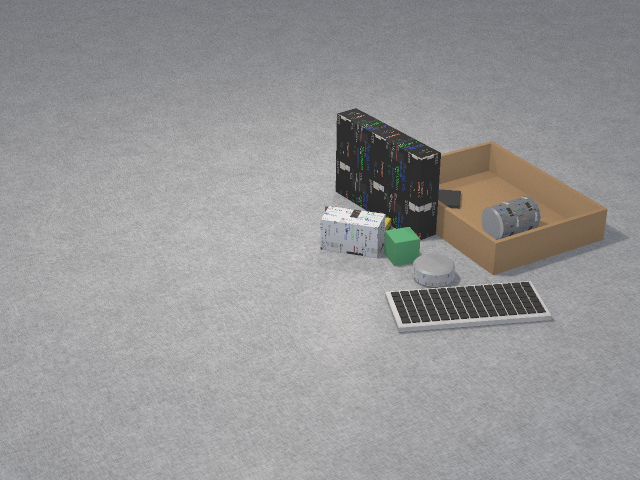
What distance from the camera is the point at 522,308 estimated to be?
7.756ft

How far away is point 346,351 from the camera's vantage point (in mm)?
2261

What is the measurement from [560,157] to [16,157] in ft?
4.363

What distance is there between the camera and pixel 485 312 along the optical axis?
2351mm

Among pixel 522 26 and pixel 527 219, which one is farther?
pixel 522 26

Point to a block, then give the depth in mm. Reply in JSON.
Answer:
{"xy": [401, 246], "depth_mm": 2515}

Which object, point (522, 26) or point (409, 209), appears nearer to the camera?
point (409, 209)

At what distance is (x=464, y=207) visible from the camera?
108.64 inches

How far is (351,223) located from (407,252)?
0.429ft

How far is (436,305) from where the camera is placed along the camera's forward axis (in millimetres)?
2371

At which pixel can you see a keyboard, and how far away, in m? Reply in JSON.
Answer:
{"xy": [466, 306], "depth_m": 2.369}

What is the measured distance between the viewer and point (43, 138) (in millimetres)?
3072

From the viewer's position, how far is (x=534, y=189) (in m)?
2.790

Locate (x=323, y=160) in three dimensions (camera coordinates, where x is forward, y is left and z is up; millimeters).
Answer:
(2975, -9, 194)

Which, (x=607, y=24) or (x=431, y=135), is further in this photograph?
(x=607, y=24)

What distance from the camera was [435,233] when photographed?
2651mm

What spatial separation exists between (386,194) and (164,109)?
0.837 m

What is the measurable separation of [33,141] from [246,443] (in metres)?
1.326

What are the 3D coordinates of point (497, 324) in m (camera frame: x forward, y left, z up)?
(2.343, -0.340, -0.162)
